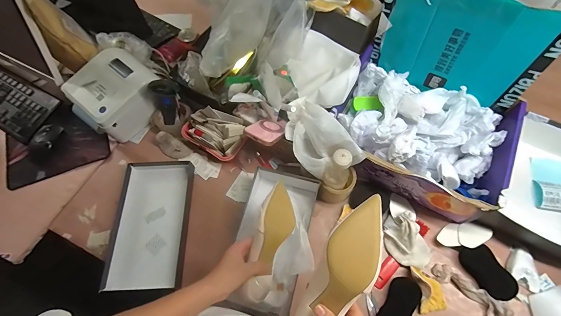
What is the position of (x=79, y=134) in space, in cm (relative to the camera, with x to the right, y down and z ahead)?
(-55.1, -6.4, 80.9)

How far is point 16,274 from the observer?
108.8 cm

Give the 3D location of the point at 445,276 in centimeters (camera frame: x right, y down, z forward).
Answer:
(37.2, 26.6, 61.4)

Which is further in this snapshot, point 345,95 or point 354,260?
point 345,95

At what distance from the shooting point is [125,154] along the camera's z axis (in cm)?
79.6

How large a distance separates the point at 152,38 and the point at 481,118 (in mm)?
962

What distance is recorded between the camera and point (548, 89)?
86.8 cm

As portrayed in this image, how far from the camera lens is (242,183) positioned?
745 mm

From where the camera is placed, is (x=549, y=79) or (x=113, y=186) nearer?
(x=113, y=186)

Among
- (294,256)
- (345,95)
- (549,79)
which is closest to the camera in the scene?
(294,256)

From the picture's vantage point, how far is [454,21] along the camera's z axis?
58.5 cm

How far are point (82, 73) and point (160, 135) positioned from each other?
0.766 feet

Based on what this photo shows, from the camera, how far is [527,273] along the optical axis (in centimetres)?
59.7

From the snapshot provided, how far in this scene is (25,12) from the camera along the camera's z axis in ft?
2.059

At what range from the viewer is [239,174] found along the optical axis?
758mm

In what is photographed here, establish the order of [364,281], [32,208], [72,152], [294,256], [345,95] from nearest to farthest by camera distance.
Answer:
[364,281] → [294,256] → [345,95] → [32,208] → [72,152]

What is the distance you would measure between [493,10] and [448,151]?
0.307 meters

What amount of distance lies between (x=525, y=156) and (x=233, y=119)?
79.4cm

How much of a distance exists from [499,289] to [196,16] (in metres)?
1.206

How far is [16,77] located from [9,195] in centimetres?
36.4

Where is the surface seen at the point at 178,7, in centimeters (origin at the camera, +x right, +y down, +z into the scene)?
(-42.4, -62.8, 122.2)

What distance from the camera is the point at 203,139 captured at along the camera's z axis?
725 mm

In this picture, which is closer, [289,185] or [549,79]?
[289,185]
